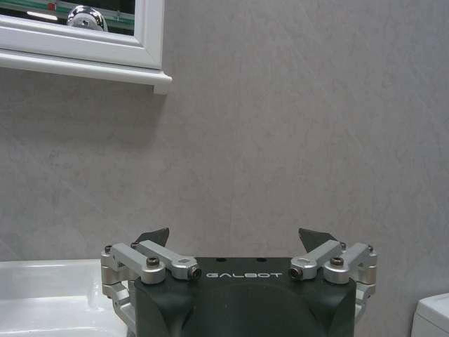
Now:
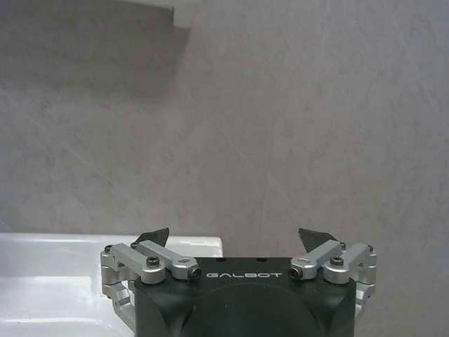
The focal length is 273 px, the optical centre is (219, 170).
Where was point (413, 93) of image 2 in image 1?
[342, 135]
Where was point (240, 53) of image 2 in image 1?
[205, 111]
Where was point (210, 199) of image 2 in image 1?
[186, 224]
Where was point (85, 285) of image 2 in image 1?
[82, 302]
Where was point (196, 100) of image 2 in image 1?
[172, 147]
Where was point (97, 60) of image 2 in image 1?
[95, 120]
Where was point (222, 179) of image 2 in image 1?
[195, 208]
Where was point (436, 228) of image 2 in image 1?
[376, 241]
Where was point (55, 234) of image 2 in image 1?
[56, 260]
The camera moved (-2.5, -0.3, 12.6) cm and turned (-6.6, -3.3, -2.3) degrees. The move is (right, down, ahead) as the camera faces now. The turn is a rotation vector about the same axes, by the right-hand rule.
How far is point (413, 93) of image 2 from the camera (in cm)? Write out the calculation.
Match in image 1: (342, 135)
Lens distortion: too large to triangulate
Depth ≈ 51.6 cm
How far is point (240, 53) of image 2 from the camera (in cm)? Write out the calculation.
Match in image 1: (205, 111)
Lens distortion: small
With the camera's turn undone = (205, 111) rotated by (6.6, 3.3, 2.3) degrees = (224, 77)
Disparity in y = 77 - 53 = 24 px
Pixels from centre = 77 - 170 = -93 px
Depth = (focal length · move down - pixels from centre · move ahead) / disparity = (273 · (-0.3) - (-93) · 12.6) / 24 = (-81.9 - (-1171.8)) / 24 = 1089.9 / 24 = 45.4 cm
